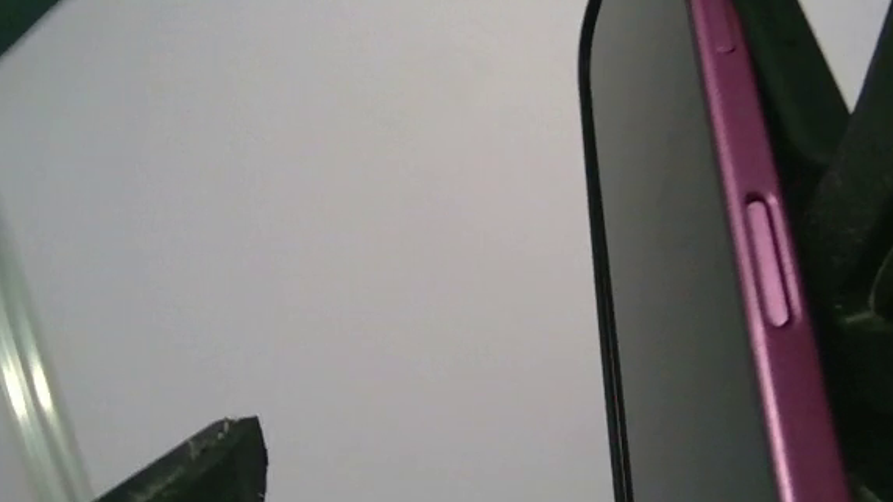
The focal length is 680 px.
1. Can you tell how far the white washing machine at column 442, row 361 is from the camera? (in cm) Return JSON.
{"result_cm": null}
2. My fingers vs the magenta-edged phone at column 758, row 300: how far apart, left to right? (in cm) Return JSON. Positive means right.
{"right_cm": 3.1}
